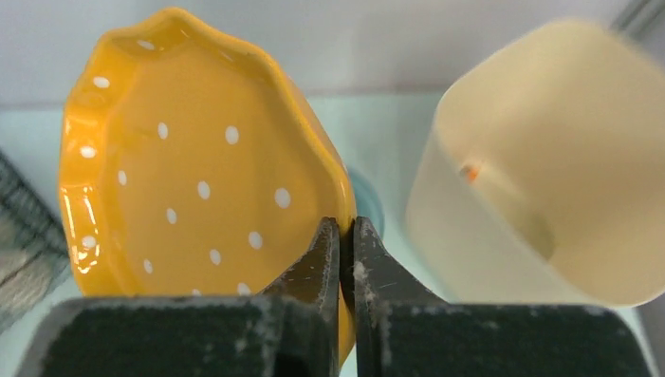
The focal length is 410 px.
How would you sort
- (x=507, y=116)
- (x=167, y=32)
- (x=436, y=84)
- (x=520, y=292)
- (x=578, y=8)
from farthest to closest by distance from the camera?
(x=436, y=84) > (x=578, y=8) > (x=507, y=116) > (x=520, y=292) > (x=167, y=32)

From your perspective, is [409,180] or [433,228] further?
[409,180]

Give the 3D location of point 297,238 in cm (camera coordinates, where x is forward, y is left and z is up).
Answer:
(16.3, 1.4, -2.0)

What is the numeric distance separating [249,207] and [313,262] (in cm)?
8.4

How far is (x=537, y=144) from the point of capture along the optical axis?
46.9 cm

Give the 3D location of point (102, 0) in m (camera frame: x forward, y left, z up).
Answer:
(0.445, 0.248, 0.204)

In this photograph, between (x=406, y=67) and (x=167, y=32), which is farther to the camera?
(x=406, y=67)

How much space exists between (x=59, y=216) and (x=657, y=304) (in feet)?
2.525

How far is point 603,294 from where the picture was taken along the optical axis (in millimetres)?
290

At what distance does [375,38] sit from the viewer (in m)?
0.527

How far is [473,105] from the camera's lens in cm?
39.9

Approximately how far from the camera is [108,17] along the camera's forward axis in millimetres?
469

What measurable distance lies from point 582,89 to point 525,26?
0.600 feet

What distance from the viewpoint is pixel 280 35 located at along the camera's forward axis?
51.2 centimetres

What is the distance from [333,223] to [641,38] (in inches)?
22.99

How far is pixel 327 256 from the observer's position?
0.103 m

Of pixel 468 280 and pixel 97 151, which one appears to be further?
pixel 468 280

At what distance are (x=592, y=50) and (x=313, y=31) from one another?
1.022 feet

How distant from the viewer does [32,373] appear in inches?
1.32

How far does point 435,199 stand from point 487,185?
22.3 centimetres

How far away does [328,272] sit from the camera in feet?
0.309

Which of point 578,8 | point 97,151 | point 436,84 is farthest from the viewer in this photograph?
point 436,84

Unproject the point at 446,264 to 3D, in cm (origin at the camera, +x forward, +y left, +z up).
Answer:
(45.4, -12.8, -8.5)
